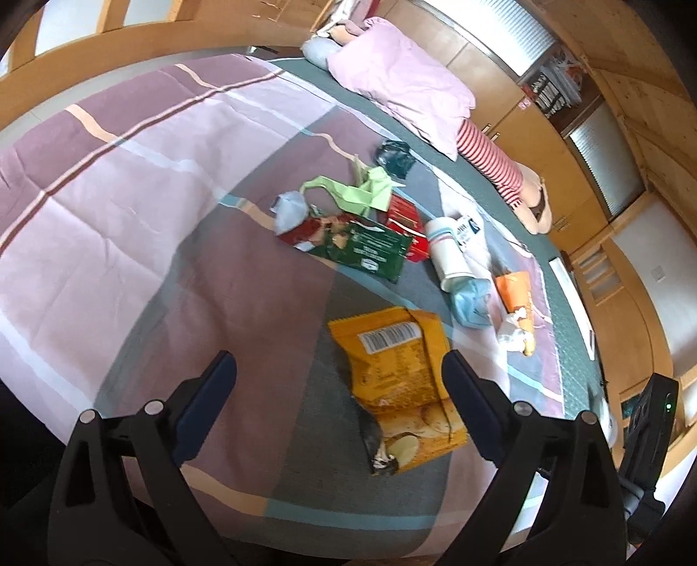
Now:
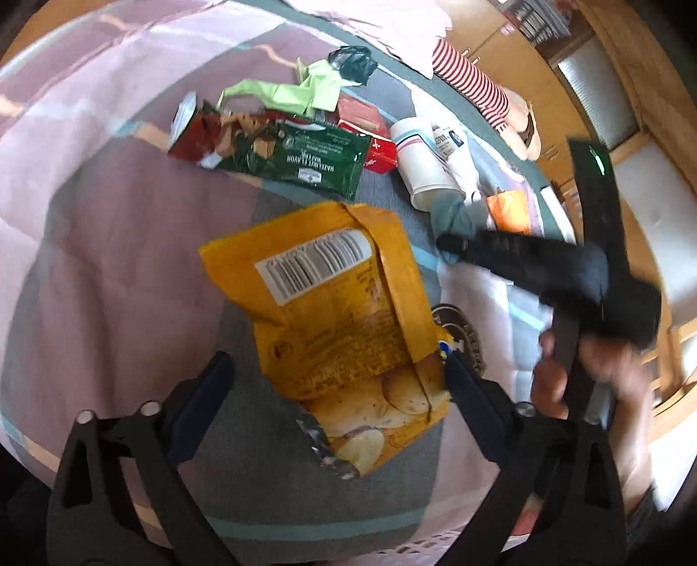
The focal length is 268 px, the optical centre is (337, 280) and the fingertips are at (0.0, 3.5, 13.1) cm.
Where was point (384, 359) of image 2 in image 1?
[424, 397]
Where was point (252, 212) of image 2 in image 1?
[331, 288]
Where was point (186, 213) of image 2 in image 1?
[288, 283]
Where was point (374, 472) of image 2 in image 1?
[405, 473]
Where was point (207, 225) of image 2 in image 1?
[302, 293]
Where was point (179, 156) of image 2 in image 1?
[284, 240]
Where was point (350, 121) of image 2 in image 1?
[396, 220]
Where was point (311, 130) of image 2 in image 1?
[373, 231]
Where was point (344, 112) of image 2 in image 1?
[393, 212]
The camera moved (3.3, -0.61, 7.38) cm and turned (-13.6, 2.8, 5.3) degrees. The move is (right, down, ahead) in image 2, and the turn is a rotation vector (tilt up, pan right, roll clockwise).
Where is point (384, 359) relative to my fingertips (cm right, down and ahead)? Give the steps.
Same point in image 1: (424, 397)
Lens distortion: too large to triangulate
Estimated depth ≈ 10.3 cm
Right of the camera ≈ 1.9 cm
Down from the camera ≈ 3.2 cm
From the fingertips = (right, down, depth) − fingertips = (1.9, 3.2, 10.3) − (0.0, 3.5, 13.1) = (1.9, -0.3, -2.8) cm
Between the fingers? maybe
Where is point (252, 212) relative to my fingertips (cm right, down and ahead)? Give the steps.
Same point in image 1: (331, 288)
Lens distortion: too large to triangulate
Estimated depth ≈ 15.2 cm
Right of the camera ≈ -5.1 cm
Down from the camera ≈ -4.1 cm
From the fingertips = (right, down, depth) − fingertips = (-5.1, -4.1, 15.2) − (0.0, 3.5, 13.1) = (-5.1, -7.6, 2.1) cm
Between the fingers? no
